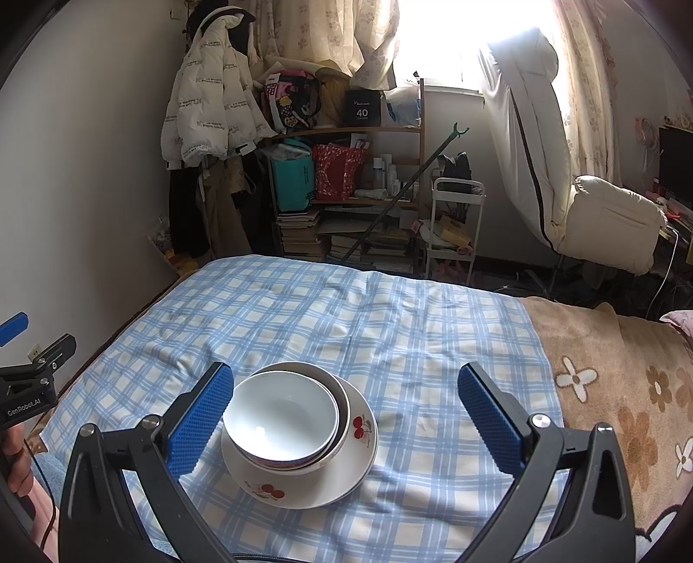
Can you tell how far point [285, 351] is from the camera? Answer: Around 40.7 cm.
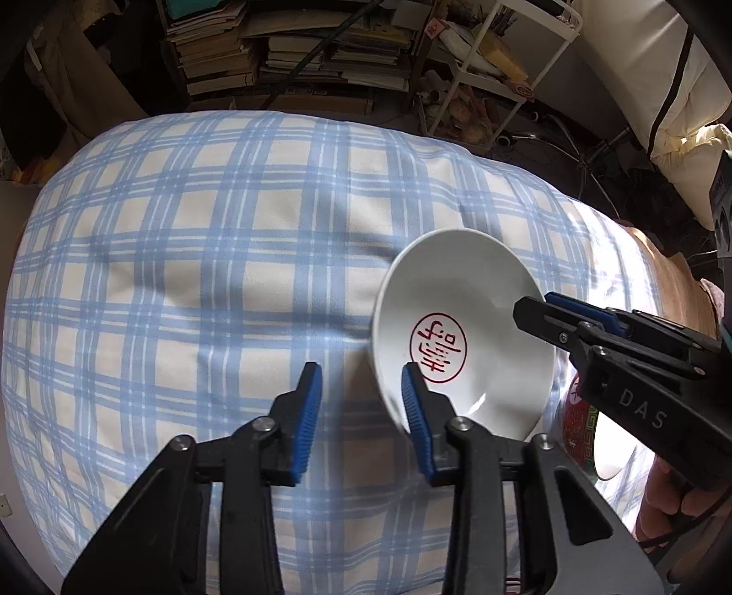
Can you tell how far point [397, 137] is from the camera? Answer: Around 21.0 cm.
